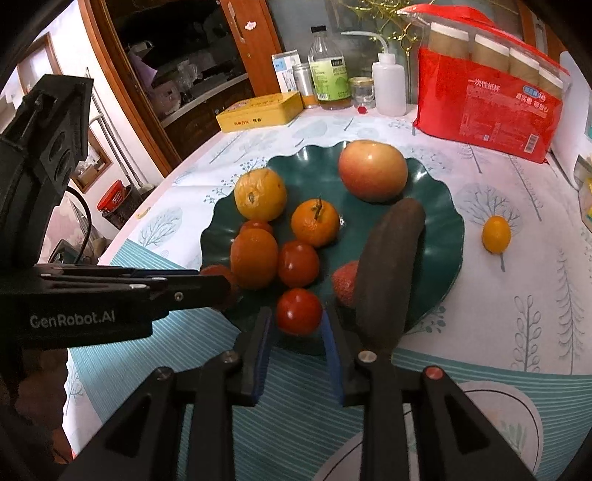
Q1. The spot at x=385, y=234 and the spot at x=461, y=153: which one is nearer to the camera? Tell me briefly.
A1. I'd say the spot at x=385, y=234.

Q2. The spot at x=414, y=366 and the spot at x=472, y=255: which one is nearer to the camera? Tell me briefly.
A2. I'd say the spot at x=414, y=366.

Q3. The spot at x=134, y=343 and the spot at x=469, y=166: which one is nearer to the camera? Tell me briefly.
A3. I'd say the spot at x=134, y=343.

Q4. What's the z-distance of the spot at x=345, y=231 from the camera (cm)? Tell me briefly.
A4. The camera is 20.2 cm from the spot at x=345, y=231.

